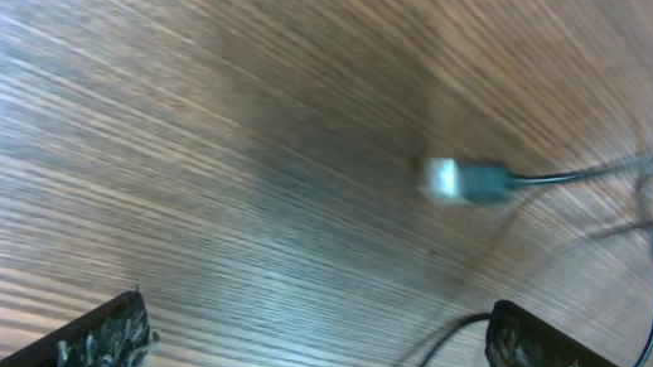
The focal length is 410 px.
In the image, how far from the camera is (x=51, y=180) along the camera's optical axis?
4.46 inches

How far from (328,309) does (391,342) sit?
1.87 inches

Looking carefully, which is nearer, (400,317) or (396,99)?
(396,99)

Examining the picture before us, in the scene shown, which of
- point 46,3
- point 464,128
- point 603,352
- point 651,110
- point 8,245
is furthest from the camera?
point 603,352

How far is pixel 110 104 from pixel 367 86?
2.96 inches

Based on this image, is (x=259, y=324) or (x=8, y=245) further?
(x=259, y=324)

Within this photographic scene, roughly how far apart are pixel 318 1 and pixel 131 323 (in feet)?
0.307

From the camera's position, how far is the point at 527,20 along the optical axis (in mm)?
138

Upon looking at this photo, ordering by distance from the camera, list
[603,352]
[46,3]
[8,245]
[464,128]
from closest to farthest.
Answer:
1. [46,3]
2. [8,245]
3. [464,128]
4. [603,352]

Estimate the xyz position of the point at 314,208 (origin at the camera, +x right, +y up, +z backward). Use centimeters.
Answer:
(-0.4, -0.9, -14.7)

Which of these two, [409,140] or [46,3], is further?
[409,140]

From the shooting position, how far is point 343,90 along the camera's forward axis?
129mm

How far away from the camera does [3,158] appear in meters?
0.106

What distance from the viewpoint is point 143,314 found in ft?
0.313

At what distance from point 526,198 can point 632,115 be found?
0.193ft

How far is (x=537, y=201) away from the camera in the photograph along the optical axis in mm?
186

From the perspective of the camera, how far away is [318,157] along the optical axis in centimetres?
13.8

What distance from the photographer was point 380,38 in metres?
0.124

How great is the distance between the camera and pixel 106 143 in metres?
0.113

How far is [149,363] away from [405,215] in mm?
115

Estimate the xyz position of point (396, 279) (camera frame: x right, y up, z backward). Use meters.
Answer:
(0.031, -0.042, -0.180)

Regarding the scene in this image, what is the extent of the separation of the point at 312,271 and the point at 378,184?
4.4 centimetres

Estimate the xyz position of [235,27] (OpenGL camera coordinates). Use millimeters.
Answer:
(-25, 42, -109)
